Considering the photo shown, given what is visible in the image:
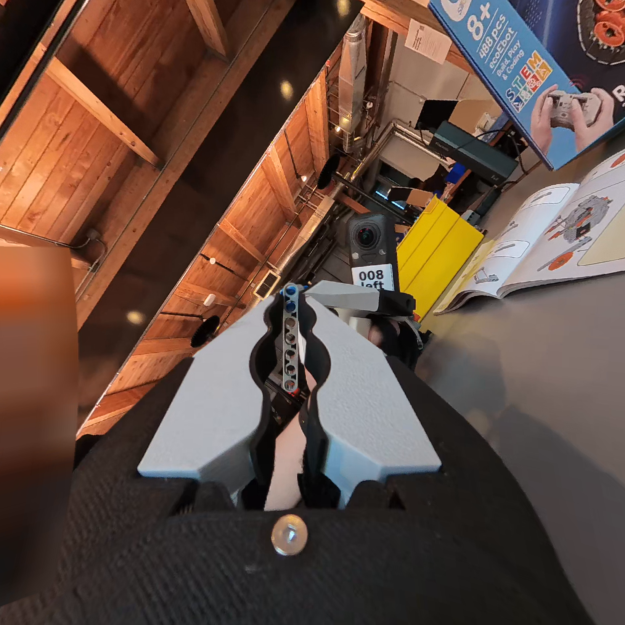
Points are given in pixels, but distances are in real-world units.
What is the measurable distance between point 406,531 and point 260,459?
0.036 metres

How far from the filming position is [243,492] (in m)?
0.233

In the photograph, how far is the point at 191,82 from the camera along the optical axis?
122.02 inches

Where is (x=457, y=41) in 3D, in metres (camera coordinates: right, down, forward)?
(0.145, -0.278, 0.336)

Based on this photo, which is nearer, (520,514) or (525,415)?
(520,514)

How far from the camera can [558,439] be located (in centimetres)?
13.6

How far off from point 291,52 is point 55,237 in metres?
2.893

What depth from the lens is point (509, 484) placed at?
63 millimetres

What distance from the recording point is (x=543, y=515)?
0.119 meters

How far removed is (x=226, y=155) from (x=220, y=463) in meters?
3.530

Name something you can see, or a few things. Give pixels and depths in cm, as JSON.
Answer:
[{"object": "blue kit box", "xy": [547, 54], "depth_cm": 26.8}, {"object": "open instruction booklet", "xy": [563, 240], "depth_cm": 23.5}, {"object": "table", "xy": [523, 411], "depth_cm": 16.6}, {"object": "yellow bins", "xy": [440, 248], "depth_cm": 51.2}]

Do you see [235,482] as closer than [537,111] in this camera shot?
Yes

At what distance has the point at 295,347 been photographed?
150 millimetres

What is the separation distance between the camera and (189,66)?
3.023m

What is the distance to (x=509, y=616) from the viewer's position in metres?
0.042

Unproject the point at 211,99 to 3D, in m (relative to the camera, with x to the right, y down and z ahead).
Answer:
(-1.049, -2.130, 3.088)

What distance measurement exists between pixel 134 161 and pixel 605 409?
3.887m

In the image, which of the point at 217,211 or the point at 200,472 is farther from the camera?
the point at 217,211
